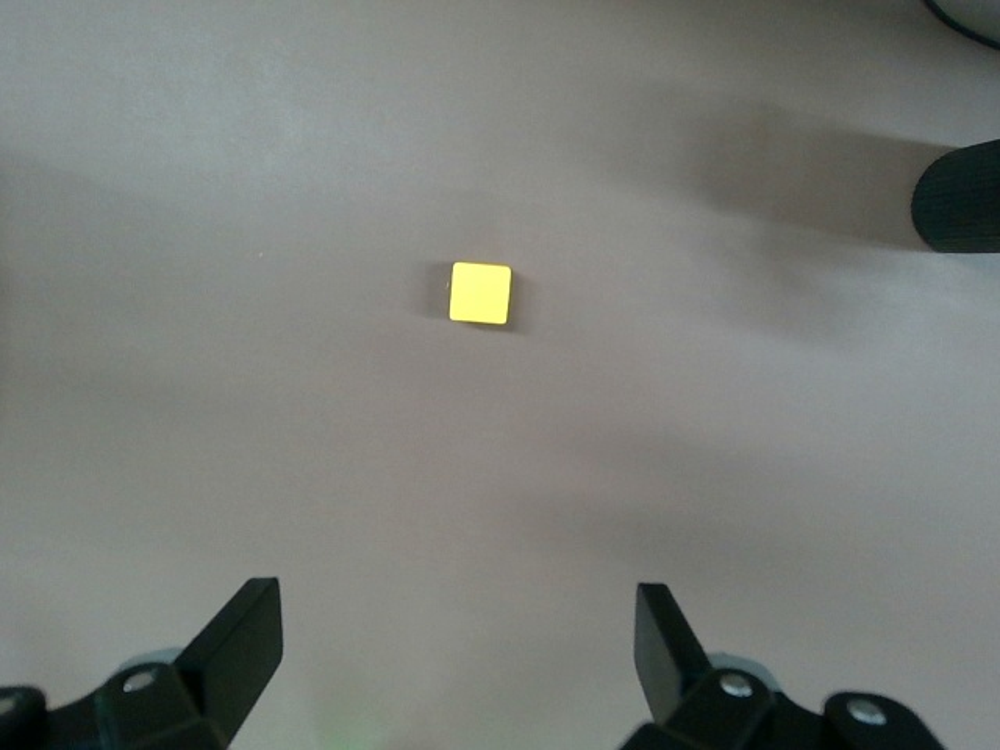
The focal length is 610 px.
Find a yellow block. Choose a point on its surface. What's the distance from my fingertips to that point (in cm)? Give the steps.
Where the fingertips would meet: at (464, 597), depth ≈ 16.4 cm
Yellow block: at (480, 285), depth ≈ 52.2 cm
Forward = object depth − fingertip depth = 52.2 − 16.4 = 35.8 cm
Right of the fingertips ≈ -0.9 cm
Down from the fingertips ≈ -13.9 cm
Total distance = √(forward² + right² + down²) = √(35.8² + (-0.9)² + (-13.9)²) = 38.4 cm
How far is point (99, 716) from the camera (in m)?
0.10
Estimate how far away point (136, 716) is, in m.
0.10
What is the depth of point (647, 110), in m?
0.54
